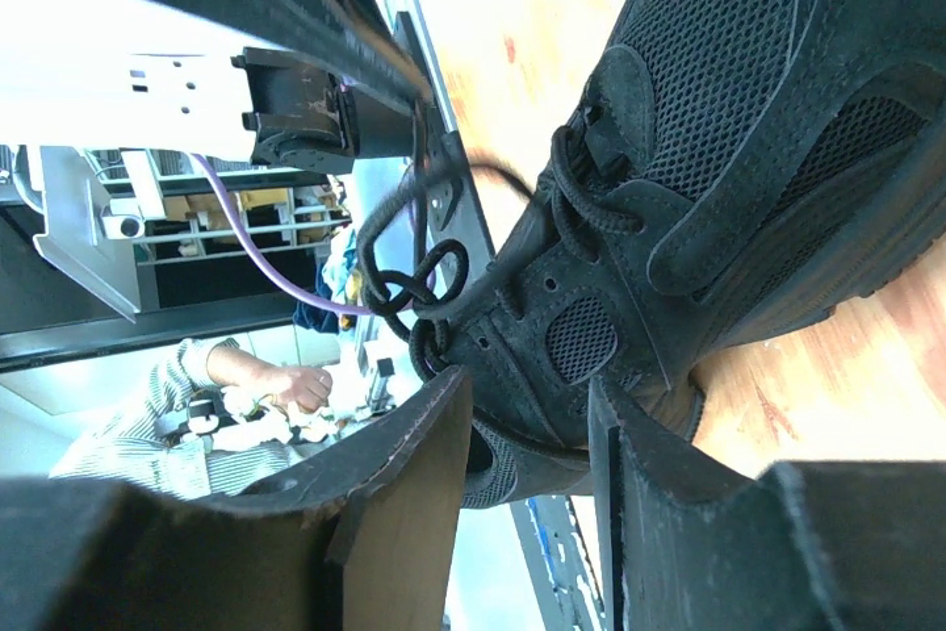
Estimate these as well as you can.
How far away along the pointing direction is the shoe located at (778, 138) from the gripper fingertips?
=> It's 0.014 m.
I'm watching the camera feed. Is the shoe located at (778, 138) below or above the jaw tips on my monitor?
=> In the image, the shoe located at (778, 138) is above the jaw tips.
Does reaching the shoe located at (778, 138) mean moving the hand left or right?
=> The answer is right.
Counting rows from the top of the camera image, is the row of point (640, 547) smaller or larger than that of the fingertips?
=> The row number is larger for point (640, 547).
